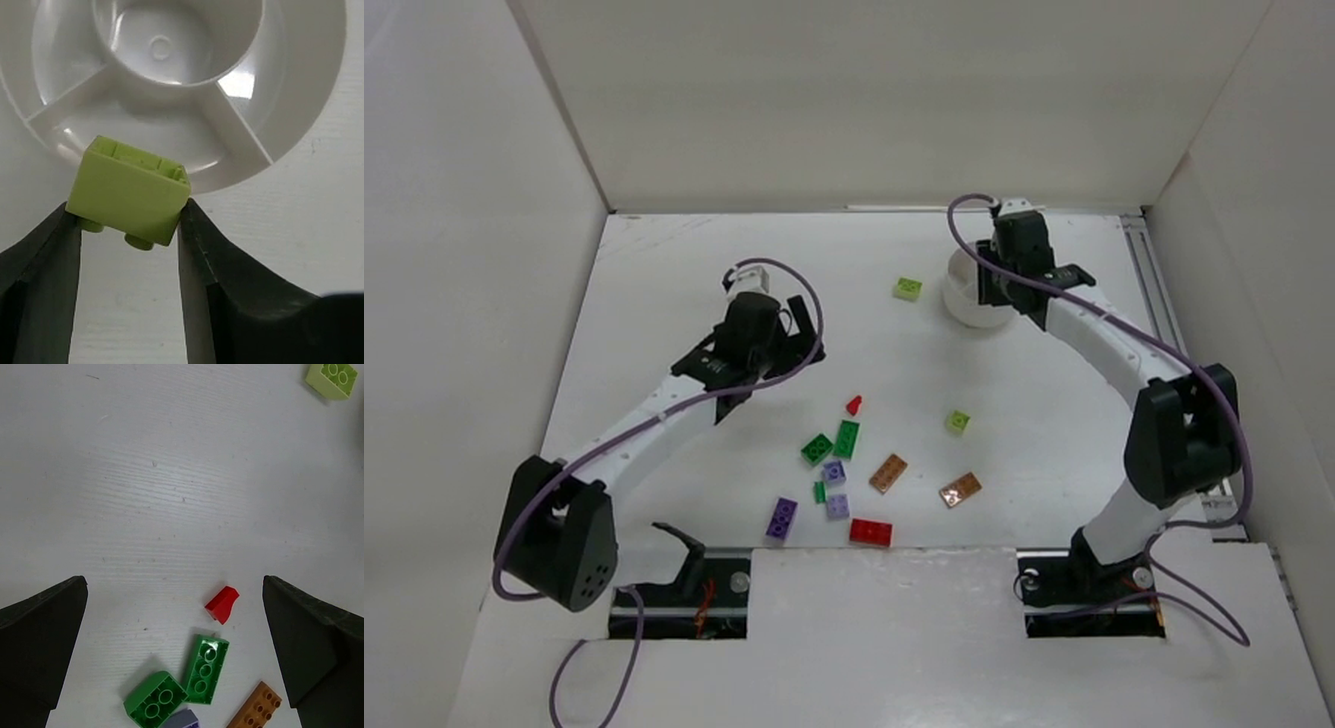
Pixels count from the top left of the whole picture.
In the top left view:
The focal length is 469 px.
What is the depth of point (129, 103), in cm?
27.1
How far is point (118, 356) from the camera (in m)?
0.288
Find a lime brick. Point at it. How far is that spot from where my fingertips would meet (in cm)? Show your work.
Where the fingertips would meet: pixel (130, 210), depth ≈ 14.9 cm
Lime brick: pixel (128, 190), depth ≈ 13.0 cm
Ahead = object depth − fingertip depth = 13.0 − 14.9 = -1.9 cm
Right of the fingertips ≈ 0.0 cm
Down from the fingertips ≈ -0.8 cm
Total distance = √(ahead² + right² + down²) = √((-1.9)² + 0.0² + (-0.8)²) = 2.1 cm
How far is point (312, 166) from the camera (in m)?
0.290
